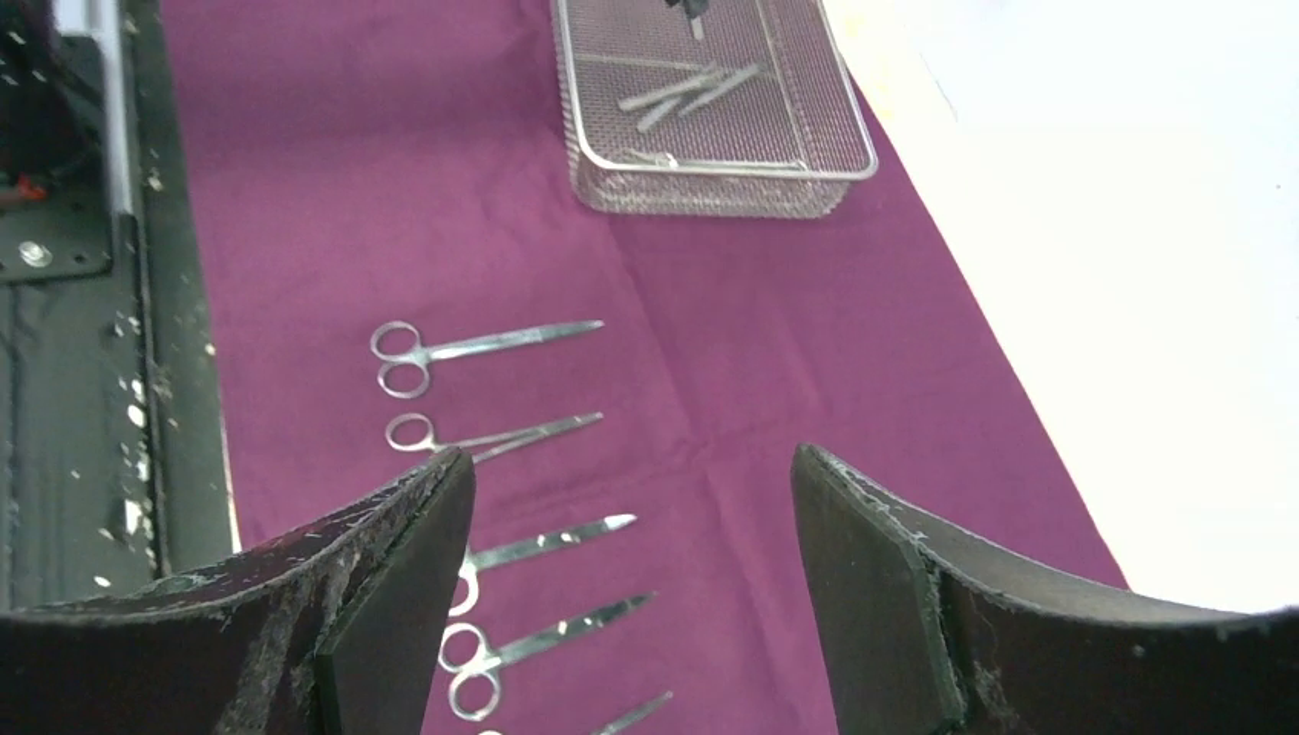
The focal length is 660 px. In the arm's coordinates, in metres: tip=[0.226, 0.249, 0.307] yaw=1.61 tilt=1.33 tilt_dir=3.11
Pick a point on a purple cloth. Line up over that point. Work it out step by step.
Purple cloth: at (795, 333)
Going straight down, the gripper lands at: (507, 607)
Offset right in the image ≈ 0.208 m
Offset up in the image ≈ 0.215 m
Image right, in the arm's axes = (cos(yaw), sin(yaw)) = (cos(1.61), sin(1.61)) = (-0.039, 0.999)
Image up, in the arm's axes = (-sin(yaw), cos(yaw)) = (-0.999, -0.039)
Move = offset right × image right + offset up × image up = 0.208 × (-0.039, 0.999) + 0.215 × (-0.999, -0.039) = (-0.223, 0.199) m
Goal = tip + move = (0.226, 0.249) + (-0.223, 0.199) = (0.003, 0.448) m
Length of the move = √((-0.223)² + 0.199²) = 0.299 m
Lined up to begin with (within 0.02 m)? 0.299 ≥ 0.02, so no
